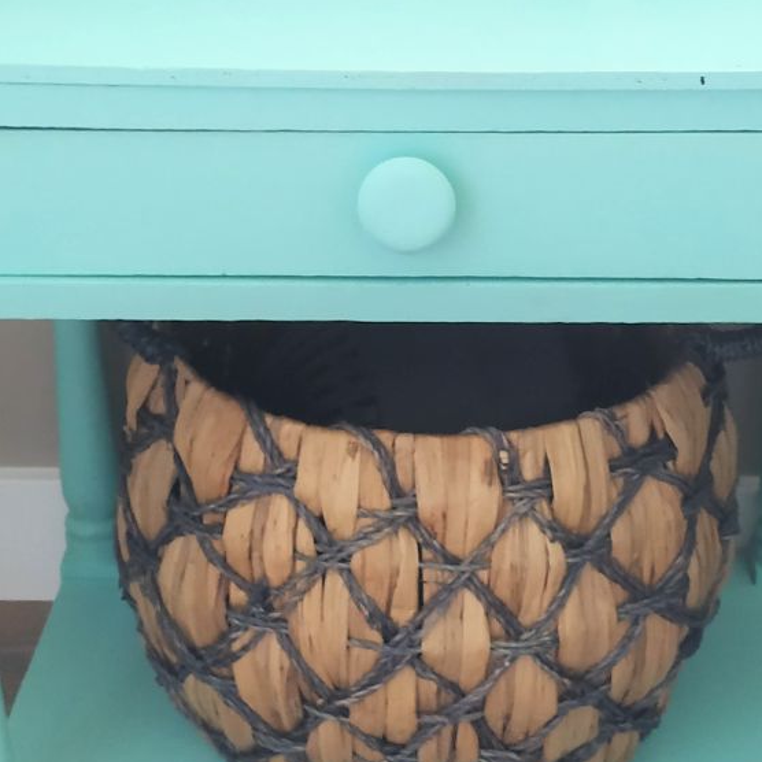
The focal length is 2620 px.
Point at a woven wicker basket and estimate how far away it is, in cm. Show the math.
Position in the image: (425, 587)
Edge pixels: (122, 579), (714, 591)
Apparent span = √((714 − 122)² + (591 − 579)²) = 592 px
Physical span ≈ 29.7 cm
Depth = focal length × physical span / apparent span = 2620 × 29.7 / 592 = 131.4 cm
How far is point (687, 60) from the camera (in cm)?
114.7
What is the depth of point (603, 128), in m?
1.158
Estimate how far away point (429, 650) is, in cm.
129.4
